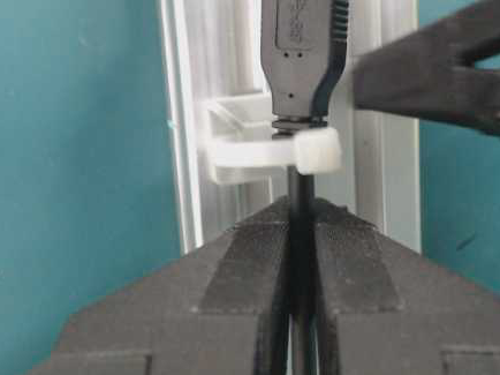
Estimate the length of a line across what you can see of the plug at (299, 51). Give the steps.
Actual span ≈ 1.7 cm
Opposite edges: (260, 50), (346, 53)
Span in the image = √((346 − 260)² + (53 − 50)²) = 86 px
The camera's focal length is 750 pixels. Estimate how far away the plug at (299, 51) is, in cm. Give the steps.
Distance = focal length × actual span ÷ span in the image = 750 × 1.7 ÷ 86 = 14.8 cm
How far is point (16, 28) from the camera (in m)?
0.180
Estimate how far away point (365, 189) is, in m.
0.197
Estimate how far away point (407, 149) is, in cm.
19.4
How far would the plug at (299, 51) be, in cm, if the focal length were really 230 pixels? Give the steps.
Distance = focal length × actual span ÷ span in the image = 230 × 1.7 ÷ 86 = 4.5 cm
